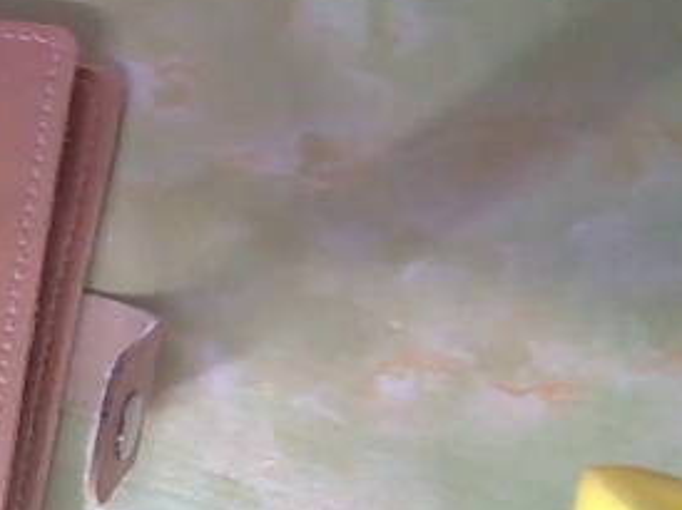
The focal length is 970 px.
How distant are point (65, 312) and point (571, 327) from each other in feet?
0.288

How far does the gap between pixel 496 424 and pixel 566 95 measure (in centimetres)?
5.6

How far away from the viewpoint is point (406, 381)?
6.77 inches

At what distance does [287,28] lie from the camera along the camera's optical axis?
0.552 ft

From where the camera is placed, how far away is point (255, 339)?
174mm

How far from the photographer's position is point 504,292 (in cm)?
16.9

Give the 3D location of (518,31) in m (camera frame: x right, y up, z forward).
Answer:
(0.030, 0.038, 0.164)

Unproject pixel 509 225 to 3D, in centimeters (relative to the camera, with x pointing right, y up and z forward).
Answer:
(2.8, 0.5, 16.7)

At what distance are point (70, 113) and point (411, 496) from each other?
0.089 metres

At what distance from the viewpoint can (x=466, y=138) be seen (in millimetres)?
167

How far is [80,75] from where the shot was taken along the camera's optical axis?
16.8 centimetres

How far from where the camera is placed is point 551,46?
16.4 centimetres

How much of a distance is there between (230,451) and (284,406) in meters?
0.013

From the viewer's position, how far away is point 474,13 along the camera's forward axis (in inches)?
6.47

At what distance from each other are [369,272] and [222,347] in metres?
0.030

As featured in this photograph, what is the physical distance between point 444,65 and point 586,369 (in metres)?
0.056

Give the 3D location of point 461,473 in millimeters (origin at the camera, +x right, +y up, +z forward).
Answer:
(20, -37, 173)

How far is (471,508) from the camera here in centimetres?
17.3
